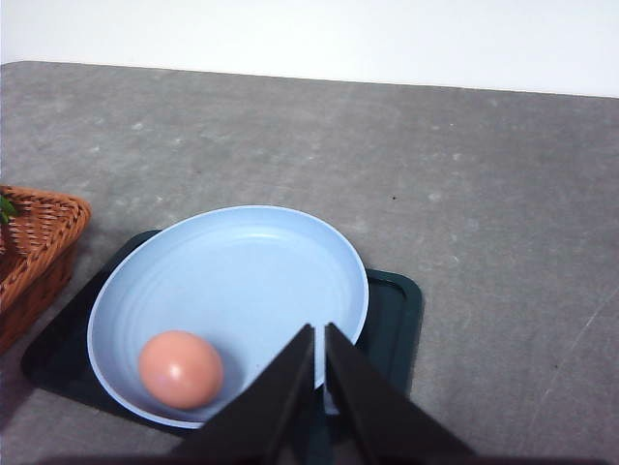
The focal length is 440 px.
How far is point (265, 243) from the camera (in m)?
0.38
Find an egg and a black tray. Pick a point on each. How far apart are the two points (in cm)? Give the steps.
Egg: at (179, 365), depth ≈ 26.1 cm
Black tray: at (54, 362), depth ≈ 31.3 cm
Gap across the image ≈ 10.6 cm
Depth gap = 31.3 - 26.1 = 5.2 cm
Total distance = √(gap across the image² + depth gap²) = √(10.6² + 5.2²) = 11.8 cm
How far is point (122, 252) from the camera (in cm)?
39.9
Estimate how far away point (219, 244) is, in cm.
38.3
